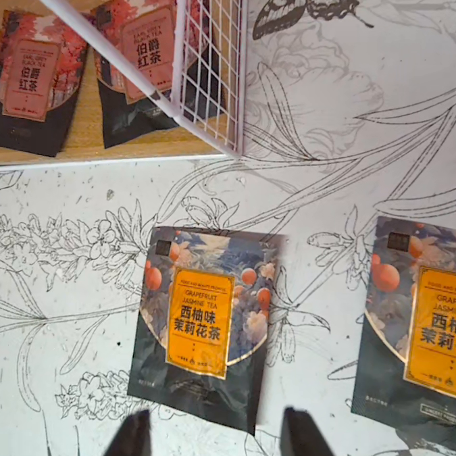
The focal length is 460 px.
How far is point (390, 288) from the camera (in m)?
0.219
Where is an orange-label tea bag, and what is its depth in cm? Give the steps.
Pixel: (200, 292)
Edge pixels: (169, 320), (229, 326)
Size in pixels = sqrt((229 - 169)**2 + (326 - 320)**2) = 60 px
Actual size ~ 3.5 cm
Distance from the camera = focal length * actual size / size in pixels = 460 * 3.5 / 60 = 26.8 cm
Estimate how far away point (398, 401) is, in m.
0.213
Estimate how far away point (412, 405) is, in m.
0.210
